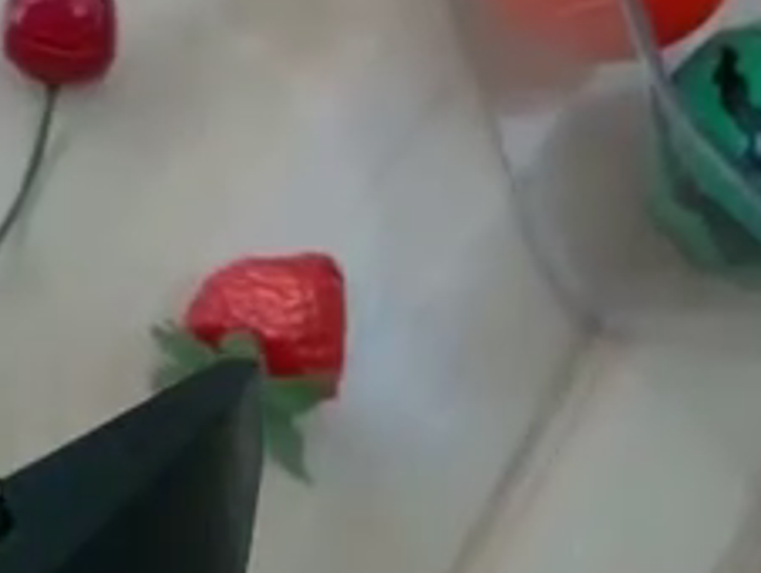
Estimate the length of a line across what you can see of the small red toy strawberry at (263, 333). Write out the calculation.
Physical size ~ 3.1 cm
Endpoints: (199, 291), (339, 384)
Apparent size = sqrt((339 - 199)**2 + (384 - 291)**2) = 168 px
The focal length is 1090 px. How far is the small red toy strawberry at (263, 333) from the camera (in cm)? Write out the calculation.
Distance = focal length * physical size / apparent size = 1090 * 3.1 / 168 = 20.1 cm
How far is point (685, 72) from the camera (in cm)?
22.2
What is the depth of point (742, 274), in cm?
22.0
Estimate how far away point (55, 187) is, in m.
0.215
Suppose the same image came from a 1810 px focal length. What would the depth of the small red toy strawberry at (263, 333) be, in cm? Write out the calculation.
Distance = focal length * physical size / apparent size = 1810 * 3.1 / 168 = 33.4 cm
